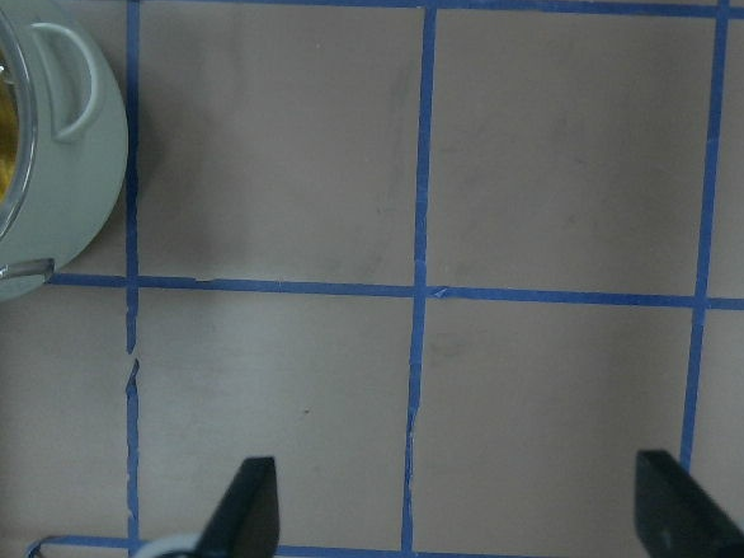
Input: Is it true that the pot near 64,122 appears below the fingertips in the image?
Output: no
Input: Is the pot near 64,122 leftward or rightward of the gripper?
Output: left
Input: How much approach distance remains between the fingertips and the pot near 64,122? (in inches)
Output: 8.6 in
